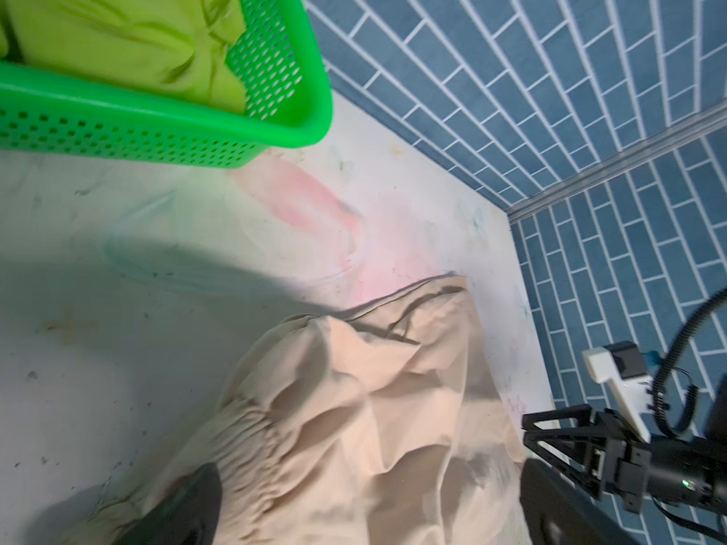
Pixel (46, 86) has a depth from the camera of fourteen centimetres.
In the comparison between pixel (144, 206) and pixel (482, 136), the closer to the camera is pixel (144, 206).
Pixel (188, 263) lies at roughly twenty-five centimetres from the camera.
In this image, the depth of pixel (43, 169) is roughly twenty-one centimetres.
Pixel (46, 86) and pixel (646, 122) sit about ninety centimetres from each other.
